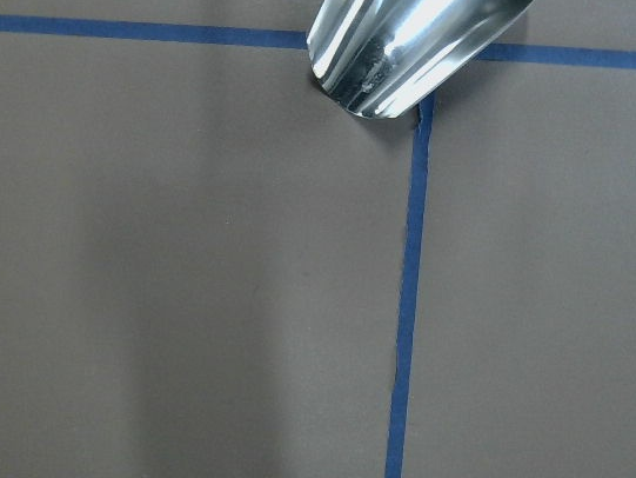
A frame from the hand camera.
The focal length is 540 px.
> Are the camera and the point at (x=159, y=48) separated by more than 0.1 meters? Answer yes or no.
Yes.
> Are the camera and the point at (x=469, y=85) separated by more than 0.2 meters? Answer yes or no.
Yes.
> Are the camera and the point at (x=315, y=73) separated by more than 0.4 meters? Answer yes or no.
No.
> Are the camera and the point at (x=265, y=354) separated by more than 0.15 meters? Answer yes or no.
Yes.
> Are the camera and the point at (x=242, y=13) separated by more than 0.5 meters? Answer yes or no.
No.
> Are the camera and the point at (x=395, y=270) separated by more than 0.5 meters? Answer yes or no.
No.
